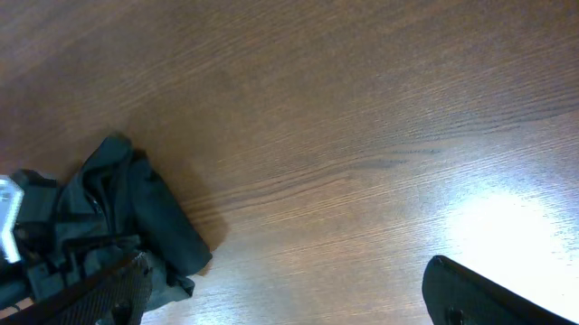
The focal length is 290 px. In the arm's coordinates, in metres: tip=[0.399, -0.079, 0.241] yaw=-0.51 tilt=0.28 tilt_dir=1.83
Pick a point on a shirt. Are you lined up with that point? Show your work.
Shirt: at (137, 208)
Spot straight below the gripper: (330, 143)
Offset right in the image ≈ -0.233 m
Offset up in the image ≈ -0.087 m
Image right, in the arm's axes = (cos(yaw), sin(yaw)) = (cos(-0.51), sin(-0.51)) = (0.873, -0.488)
Image up, in the arm's axes = (-sin(yaw), cos(yaw)) = (0.488, 0.873)
Move = offset right · image right + offset up · image up = -0.233 · (0.873, -0.488) + (-0.087) · (0.488, 0.873) = (-0.246, 0.038) m
New position = tip + move = (0.399, -0.079) + (-0.246, 0.038) = (0.153, -0.041) m
Distance to move = √((-0.246)² + 0.038²) = 0.249 m
Lined up (within 0.02 m)? 0.249 ≥ 0.02, so no
